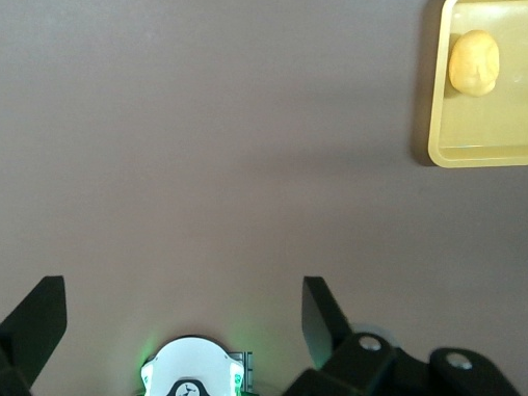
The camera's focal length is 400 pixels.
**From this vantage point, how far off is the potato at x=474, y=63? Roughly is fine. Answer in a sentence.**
The potato at x=474, y=63 is at a depth of 54 centimetres.

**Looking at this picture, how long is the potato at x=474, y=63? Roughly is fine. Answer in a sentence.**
From one end to the other, the potato at x=474, y=63 is roughly 9 centimetres.

